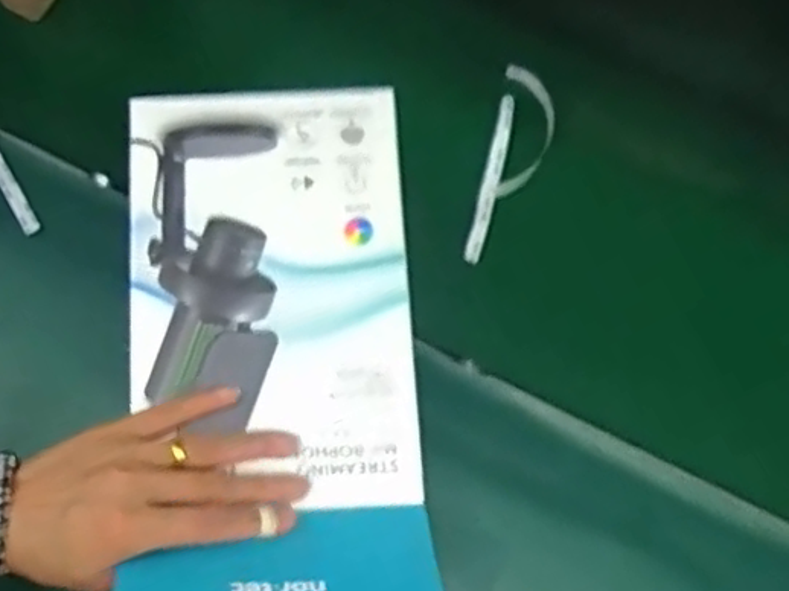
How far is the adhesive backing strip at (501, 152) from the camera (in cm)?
61.9
